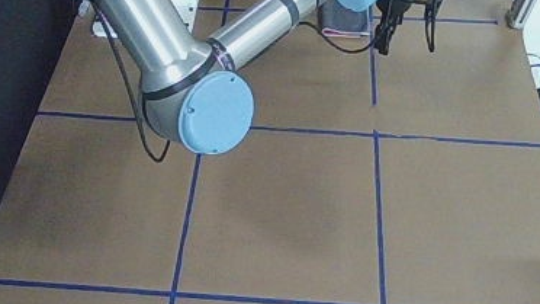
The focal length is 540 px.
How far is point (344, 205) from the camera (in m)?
1.133
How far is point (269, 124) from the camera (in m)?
1.256
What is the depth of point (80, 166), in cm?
118.8
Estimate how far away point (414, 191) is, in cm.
115.6
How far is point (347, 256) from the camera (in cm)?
106.7
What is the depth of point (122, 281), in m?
1.037
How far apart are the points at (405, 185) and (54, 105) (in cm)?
84.2
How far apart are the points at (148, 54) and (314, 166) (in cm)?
58.3
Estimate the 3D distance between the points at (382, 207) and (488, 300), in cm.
26.7
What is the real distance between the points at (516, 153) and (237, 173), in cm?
63.0
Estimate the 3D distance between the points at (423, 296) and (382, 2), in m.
0.577
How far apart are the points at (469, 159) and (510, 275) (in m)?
0.272
